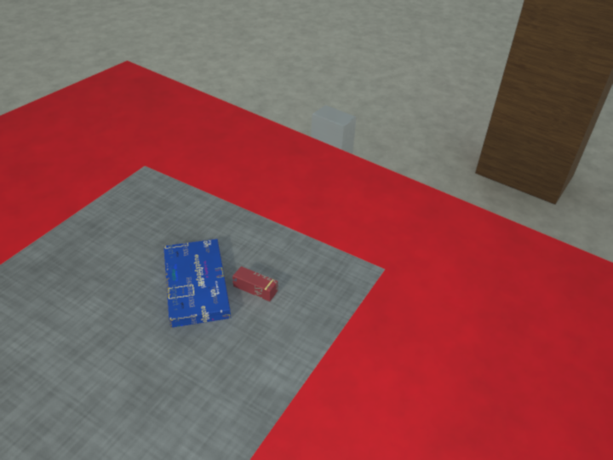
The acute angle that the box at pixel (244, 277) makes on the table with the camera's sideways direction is 27 degrees.
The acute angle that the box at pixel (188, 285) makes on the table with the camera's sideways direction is 77 degrees.
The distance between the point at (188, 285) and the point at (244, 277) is 6 cm.
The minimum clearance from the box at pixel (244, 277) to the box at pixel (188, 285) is 1 cm.
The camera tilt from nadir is 49 degrees.
